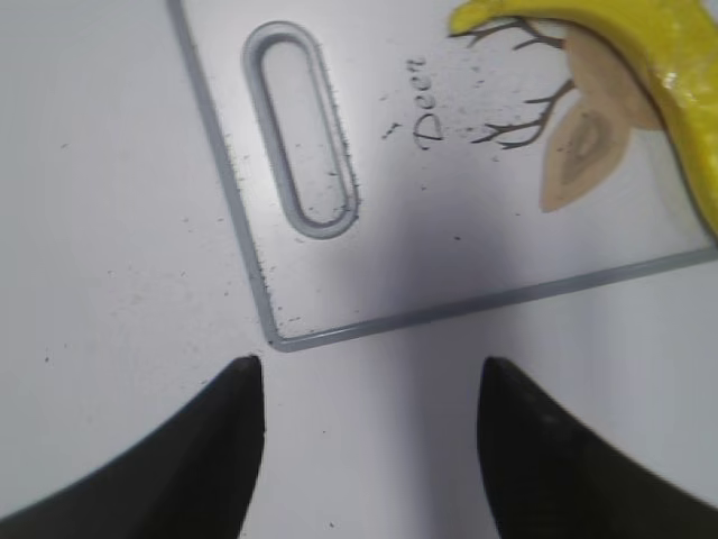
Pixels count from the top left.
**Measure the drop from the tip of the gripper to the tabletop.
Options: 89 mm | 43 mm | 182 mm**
182 mm

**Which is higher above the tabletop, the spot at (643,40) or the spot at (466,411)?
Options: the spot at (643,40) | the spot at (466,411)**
the spot at (643,40)

